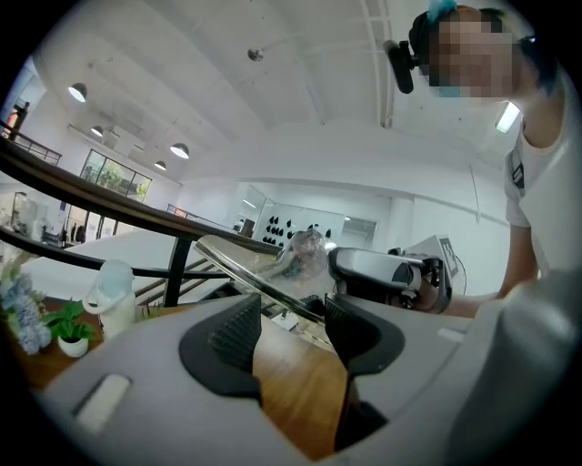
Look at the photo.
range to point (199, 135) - 3.2 m
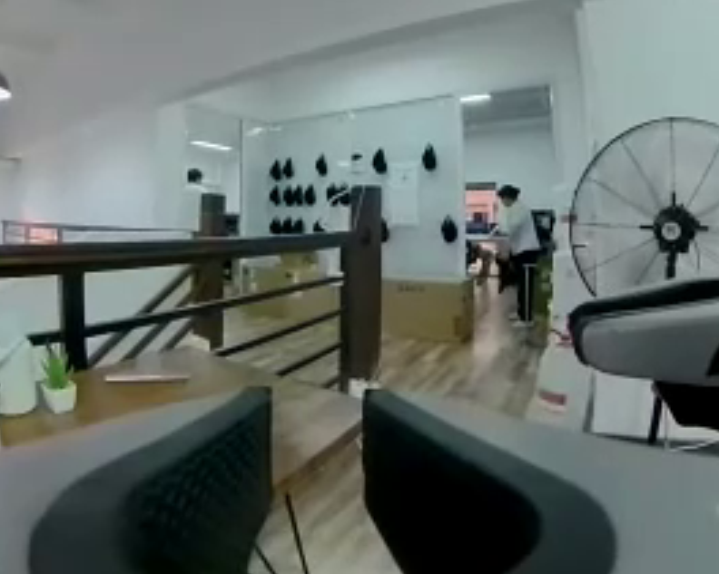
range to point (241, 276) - 4.7 m
